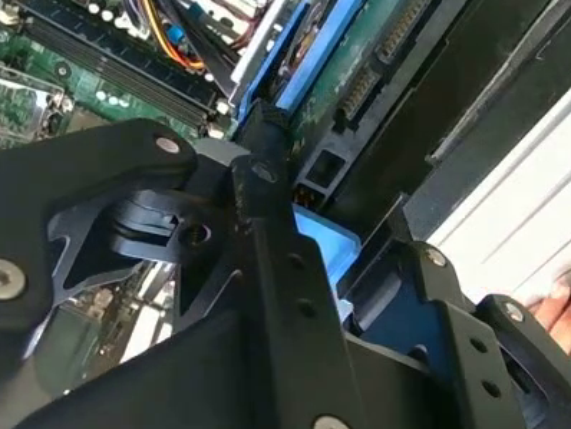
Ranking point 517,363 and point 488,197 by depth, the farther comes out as point 488,197.
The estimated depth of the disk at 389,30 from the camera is 118 millimetres.
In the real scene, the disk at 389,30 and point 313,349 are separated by 71 millimetres, point to point.
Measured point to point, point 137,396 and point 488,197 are 402 millimetres apart.
